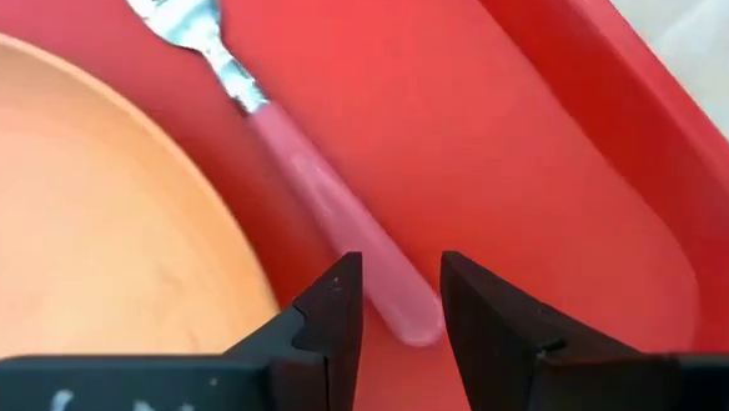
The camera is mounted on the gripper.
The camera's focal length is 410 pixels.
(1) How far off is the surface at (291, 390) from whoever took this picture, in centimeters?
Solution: around 4.2 cm
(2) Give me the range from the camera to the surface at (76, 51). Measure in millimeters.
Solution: around 144 mm
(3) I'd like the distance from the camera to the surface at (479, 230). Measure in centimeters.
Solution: around 14.1 cm
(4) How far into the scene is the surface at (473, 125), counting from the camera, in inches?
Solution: around 5.6 in
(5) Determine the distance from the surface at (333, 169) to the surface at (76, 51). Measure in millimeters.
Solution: around 102 mm
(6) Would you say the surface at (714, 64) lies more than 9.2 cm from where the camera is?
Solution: yes
